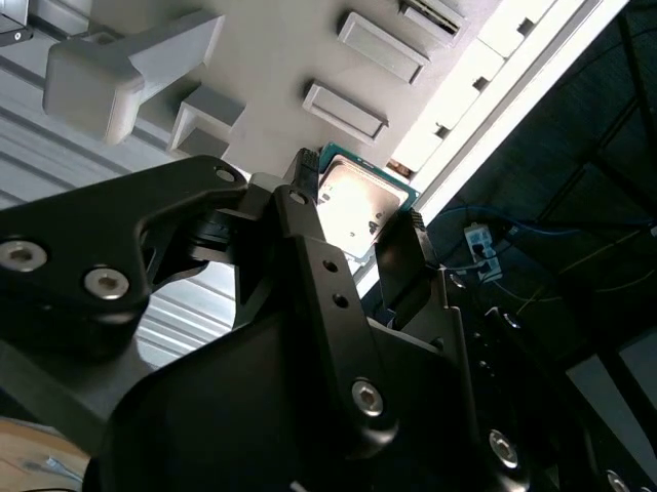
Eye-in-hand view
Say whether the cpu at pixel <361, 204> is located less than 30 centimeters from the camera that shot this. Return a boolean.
True

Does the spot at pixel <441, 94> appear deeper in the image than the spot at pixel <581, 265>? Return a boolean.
False

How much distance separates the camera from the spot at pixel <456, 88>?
Roughly 27.5 centimeters.

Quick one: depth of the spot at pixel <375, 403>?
Roughly 6.6 centimeters.

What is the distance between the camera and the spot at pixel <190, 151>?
Roughly 27.1 centimeters.

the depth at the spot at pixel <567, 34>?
Roughly 25.0 centimeters.

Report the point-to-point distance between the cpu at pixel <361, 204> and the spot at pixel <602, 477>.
Roughly 9.9 centimeters.

